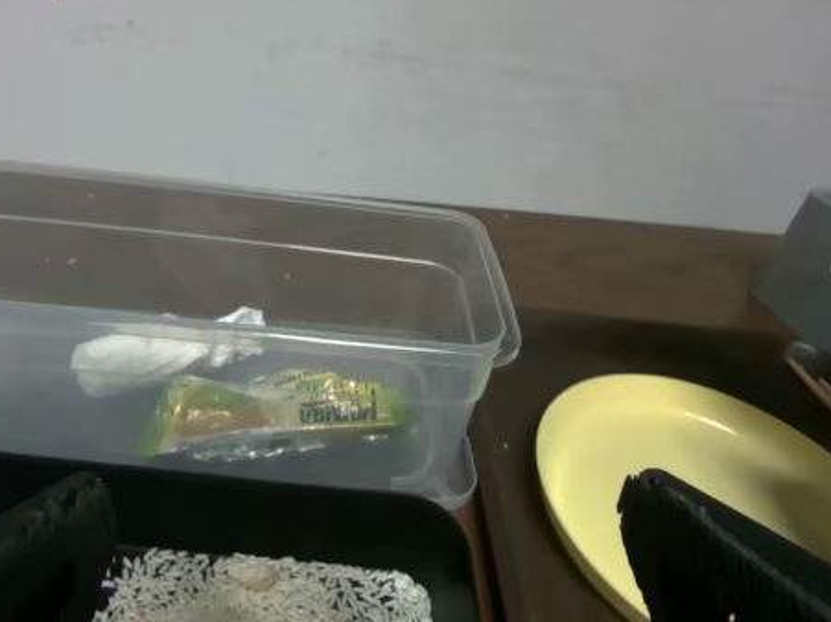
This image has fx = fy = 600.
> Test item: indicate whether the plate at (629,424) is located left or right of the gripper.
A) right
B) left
A
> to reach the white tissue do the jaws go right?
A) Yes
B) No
B
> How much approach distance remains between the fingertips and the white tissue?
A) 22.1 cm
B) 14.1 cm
B
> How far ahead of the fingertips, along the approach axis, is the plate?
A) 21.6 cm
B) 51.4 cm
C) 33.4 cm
A
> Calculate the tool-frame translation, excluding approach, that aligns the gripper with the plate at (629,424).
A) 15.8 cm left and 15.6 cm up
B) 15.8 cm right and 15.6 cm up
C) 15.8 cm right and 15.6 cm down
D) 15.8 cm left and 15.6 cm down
C
